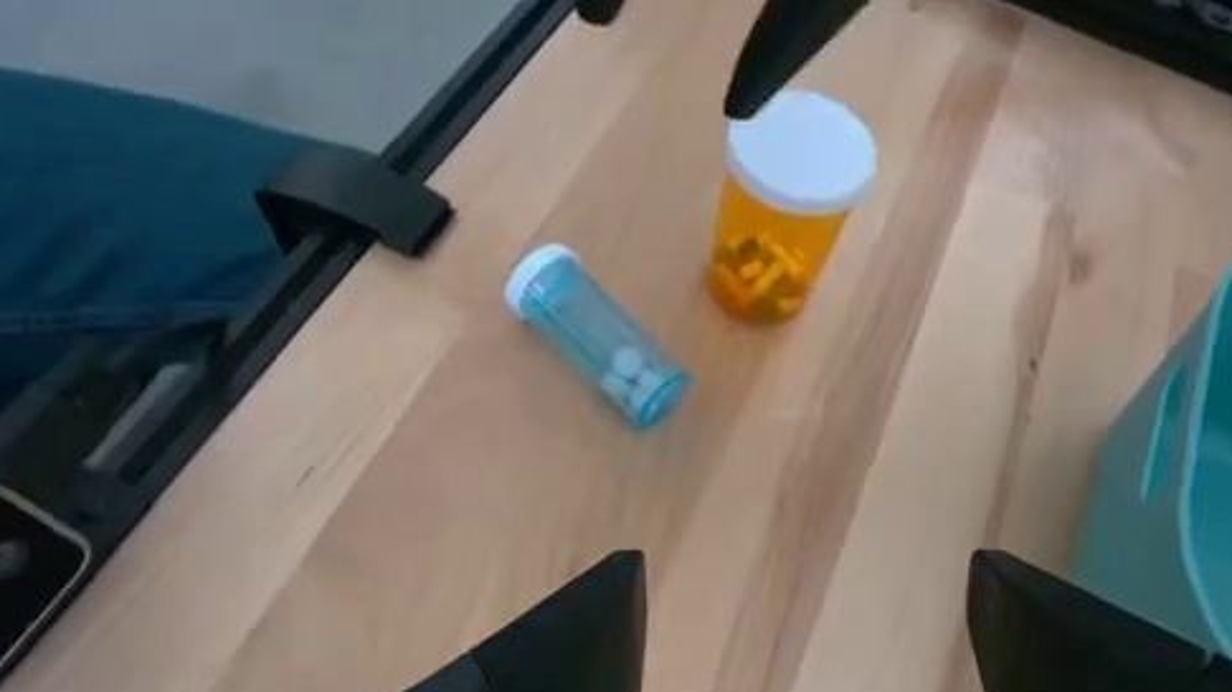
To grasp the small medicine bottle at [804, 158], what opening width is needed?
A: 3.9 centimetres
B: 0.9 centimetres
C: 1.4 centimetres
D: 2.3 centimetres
A: 3.9 centimetres
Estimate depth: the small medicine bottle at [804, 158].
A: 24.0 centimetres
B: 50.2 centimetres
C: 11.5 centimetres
A: 24.0 centimetres
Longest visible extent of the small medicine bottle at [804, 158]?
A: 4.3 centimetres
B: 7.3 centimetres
B: 7.3 centimetres
